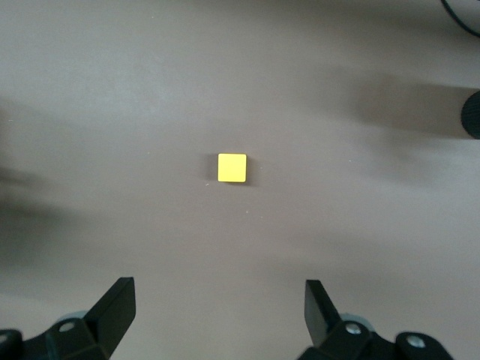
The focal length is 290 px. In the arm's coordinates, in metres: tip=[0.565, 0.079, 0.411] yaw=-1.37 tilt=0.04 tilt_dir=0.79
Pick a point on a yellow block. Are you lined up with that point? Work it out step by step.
Yellow block: at (232, 164)
Going straight down, the gripper lands at: (239, 194)
Gap right in the picture ≈ -0.010 m
Gap up in the picture ≈ 0.061 m
Picture right, in the arm's axes = (cos(yaw), sin(yaw)) = (cos(-1.37), sin(-1.37)) = (0.199, -0.980)
Picture up, in the arm's axes = (-sin(yaw), cos(yaw)) = (0.980, 0.199)
Move = gap right × picture right + gap up × picture up = -0.010 × (0.199, -0.980) + 0.061 × (0.980, 0.199) = (0.058, 0.022) m
Goal = tip + move = (0.565, 0.079) + (0.058, 0.022) = (0.623, 0.101) m
Distance to move = √(0.058² + 0.022²) = 0.062 m
Lined up (within 0.02 m)? 0.062 ≥ 0.02, so no
